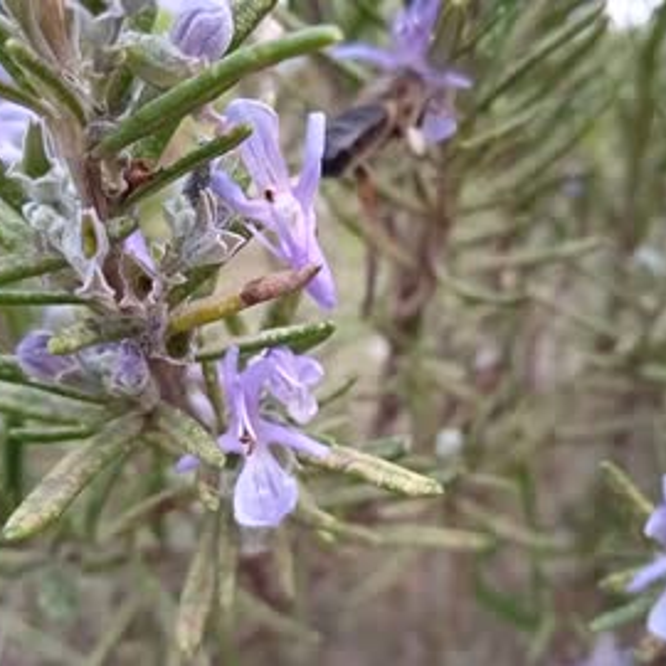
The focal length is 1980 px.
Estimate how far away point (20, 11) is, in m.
0.166
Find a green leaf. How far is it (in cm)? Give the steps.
Position in the image: (210, 87)
Endpoints: (94, 149), (331, 25)
Span in the image = √((331 − 94)² + (149 − 25)²) = 267 px
True span ≈ 2.2 cm
Distance = focal length × true span / span in the image = 1980 × 2.2 / 267 = 16.3 cm
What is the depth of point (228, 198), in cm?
17.4
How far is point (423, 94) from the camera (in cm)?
21.4
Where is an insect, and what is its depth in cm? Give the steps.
Position in the image: (376, 124)
Endpoints: (321, 168), (425, 85)
Span in the image = √((425 − 321)² + (168 − 85)²) = 133 px
True span ≈ 1.4 cm
Distance = focal length × true span / span in the image = 1980 × 1.4 / 133 = 20.8 cm
